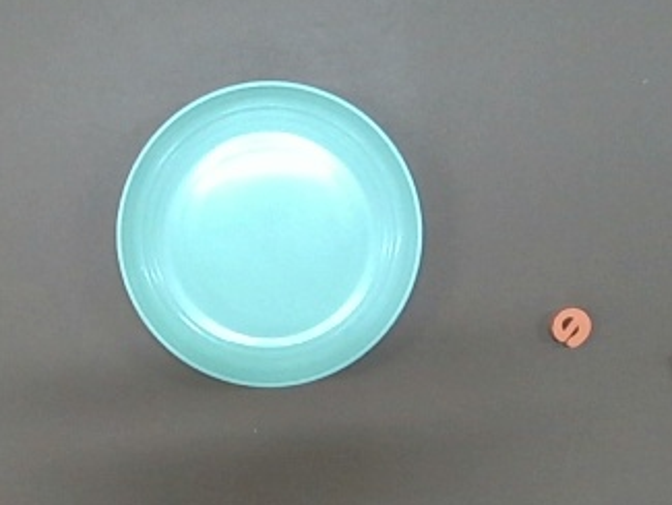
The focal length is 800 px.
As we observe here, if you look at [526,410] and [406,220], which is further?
[526,410]

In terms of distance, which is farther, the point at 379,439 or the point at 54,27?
the point at 379,439

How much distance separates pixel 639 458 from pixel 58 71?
1.566 feet

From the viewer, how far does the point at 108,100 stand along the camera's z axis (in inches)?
20.74

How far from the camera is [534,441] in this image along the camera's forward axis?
571mm

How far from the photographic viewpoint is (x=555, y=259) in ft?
1.854

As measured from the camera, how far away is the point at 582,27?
1.827 feet

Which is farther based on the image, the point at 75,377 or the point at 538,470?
the point at 538,470

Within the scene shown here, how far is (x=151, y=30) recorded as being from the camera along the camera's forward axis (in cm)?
52.7

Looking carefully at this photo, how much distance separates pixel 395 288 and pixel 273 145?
124 millimetres

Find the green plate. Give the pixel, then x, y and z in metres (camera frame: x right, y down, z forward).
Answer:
[269,232], at (-0.045, -0.013, 0.539)

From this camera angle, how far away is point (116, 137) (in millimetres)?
529

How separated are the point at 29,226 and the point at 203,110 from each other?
0.469 ft

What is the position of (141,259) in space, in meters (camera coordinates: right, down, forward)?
(-0.128, 0.005, 0.517)

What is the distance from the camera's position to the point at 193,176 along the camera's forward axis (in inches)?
20.87

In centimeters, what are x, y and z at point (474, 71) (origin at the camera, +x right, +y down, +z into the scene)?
(8.9, -11.8, 55.2)

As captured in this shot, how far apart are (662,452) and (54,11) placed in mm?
511

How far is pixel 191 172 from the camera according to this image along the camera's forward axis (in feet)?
1.737
